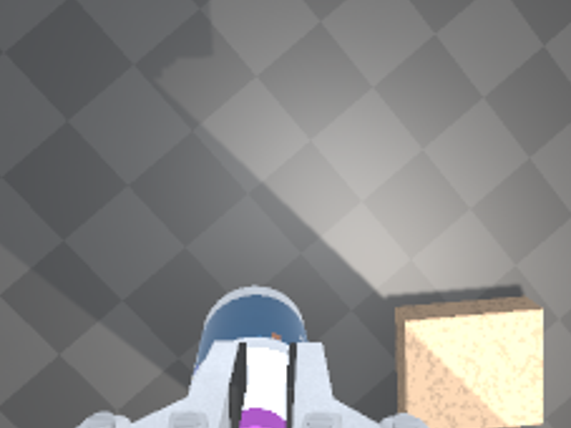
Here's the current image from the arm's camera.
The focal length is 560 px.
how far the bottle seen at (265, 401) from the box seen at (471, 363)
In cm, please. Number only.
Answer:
14
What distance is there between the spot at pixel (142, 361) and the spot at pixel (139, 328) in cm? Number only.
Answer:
2
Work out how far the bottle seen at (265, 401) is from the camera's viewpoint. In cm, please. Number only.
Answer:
23
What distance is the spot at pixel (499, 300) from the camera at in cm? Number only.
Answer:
33
